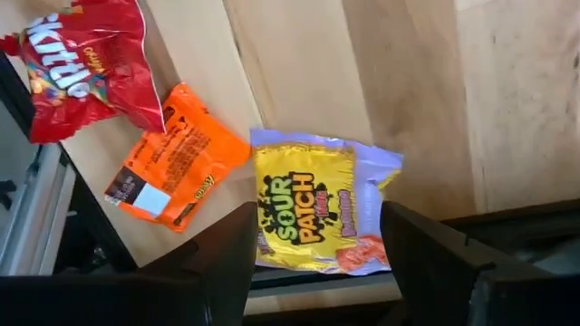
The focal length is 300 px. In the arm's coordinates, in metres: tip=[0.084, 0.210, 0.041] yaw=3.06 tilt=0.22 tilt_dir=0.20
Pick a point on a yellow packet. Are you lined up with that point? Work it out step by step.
Yellow packet: pixel (312, 210)
Where the gripper would land: (333, 174)
Error right in the image ≈ -0.008 m
Error up in the image ≈ -0.020 m
Image right, in the arm's axes = (cos(yaw), sin(yaw)) = (cos(3.06), sin(3.06)) = (-0.997, 0.082)
Image up, in the arm's axes = (-sin(yaw), cos(yaw)) = (-0.082, -0.997)
Move = error right · image right + error up · image up = -0.008 · (-0.997, 0.082) + (-0.020) · (-0.082, -0.997) = (0.010, 0.019) m
Goal = tip + move = (0.084, 0.210) + (0.010, 0.019) = (0.094, 0.229) m
Length of the move = √(0.010² + 0.019²) = 0.021 m
Lined up (within 0.02 m)? 0.021 ≥ 0.02, so no
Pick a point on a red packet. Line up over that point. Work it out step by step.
Red packet: pixel (78, 62)
Where the gripper would land: (333, 174)
Error right in the image ≈ -0.111 m
Error up in the image ≈ 0.049 m
Image right, in the arm's axes = (cos(yaw), sin(yaw)) = (cos(3.06), sin(3.06)) = (-0.997, 0.082)
Image up, in the arm's axes = (-sin(yaw), cos(yaw)) = (-0.082, -0.997)
Move = error right · image right + error up · image up = -0.111 · (-0.997, 0.082) + 0.049 · (-0.082, -0.997) = (0.107, -0.058) m
Goal = tip + move = (0.084, 0.210) + (0.107, -0.058) = (0.191, 0.152) m
Length of the move = √(0.107² + (-0.058)²) = 0.122 m
Lined up before the move (within 0.02 m)? 0.122 ≥ 0.02, so no
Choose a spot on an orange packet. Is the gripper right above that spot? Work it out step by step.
Orange packet: pixel (177, 167)
Where the gripper would land: (333, 174)
Error right in the image ≈ -0.084 m
Error up in the image ≈ -0.007 m (measured parallel to the ground, though from here the point appears above the landing spot)
Image right, in the arm's axes = (cos(yaw), sin(yaw)) = (cos(3.06), sin(3.06)) = (-0.997, 0.082)
Image up, in the arm's axes = (-sin(yaw), cos(yaw)) = (-0.082, -0.997)
Move = error right · image right + error up · image up = -0.084 · (-0.997, 0.082) + (-0.007) · (-0.082, -0.997) = (0.084, 0.000) m
Goal = tip + move = (0.084, 0.210) + (0.084, 0.000) = (0.168, 0.210) m
Length of the move = √(0.084² + 0.000²) = 0.084 m
Lined up (within 0.02 m)? 0.084 ≥ 0.02, so no
